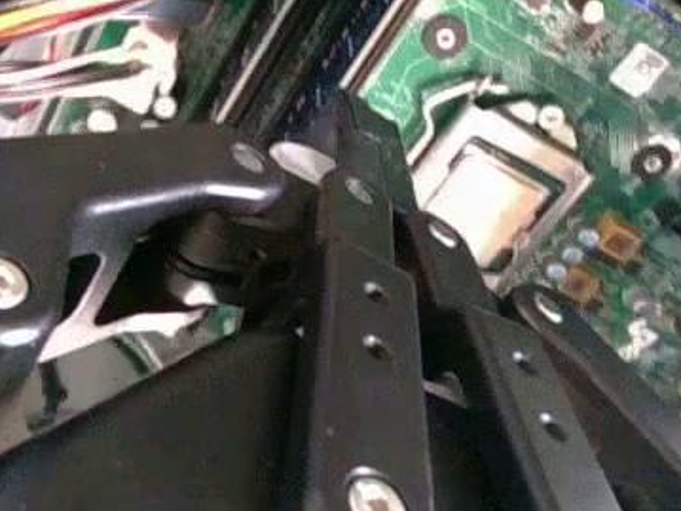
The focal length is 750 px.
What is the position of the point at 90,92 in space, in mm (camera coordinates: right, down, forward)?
(-56, -37, 164)

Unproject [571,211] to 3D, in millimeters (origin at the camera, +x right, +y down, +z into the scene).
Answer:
(70, -14, 232)

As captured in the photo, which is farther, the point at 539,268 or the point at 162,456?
the point at 539,268

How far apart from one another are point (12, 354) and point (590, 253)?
0.205m

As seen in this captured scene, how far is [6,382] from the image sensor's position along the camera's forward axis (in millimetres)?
73

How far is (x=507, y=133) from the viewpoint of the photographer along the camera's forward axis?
212 millimetres

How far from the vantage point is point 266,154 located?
0.120m

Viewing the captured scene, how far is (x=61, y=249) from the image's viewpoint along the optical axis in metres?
0.081

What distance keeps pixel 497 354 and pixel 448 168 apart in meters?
0.127

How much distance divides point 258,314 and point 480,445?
0.127 ft

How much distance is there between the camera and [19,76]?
15.0cm

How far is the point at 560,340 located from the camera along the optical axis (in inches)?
4.67

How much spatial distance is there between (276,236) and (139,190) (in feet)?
0.082

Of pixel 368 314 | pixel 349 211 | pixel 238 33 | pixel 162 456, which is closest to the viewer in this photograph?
pixel 162 456

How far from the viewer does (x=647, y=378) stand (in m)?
0.277

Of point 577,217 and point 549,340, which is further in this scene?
point 577,217

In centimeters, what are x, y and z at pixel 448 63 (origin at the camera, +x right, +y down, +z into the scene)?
(2.9, -5.2, 20.4)

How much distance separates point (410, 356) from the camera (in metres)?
0.089

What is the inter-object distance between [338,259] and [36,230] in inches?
1.48

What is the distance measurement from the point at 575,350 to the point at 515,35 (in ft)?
0.362

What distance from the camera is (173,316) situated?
0.371 feet

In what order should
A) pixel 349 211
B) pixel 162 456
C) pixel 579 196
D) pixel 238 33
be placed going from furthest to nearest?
pixel 579 196, pixel 238 33, pixel 349 211, pixel 162 456

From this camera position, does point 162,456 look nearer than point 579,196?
Yes
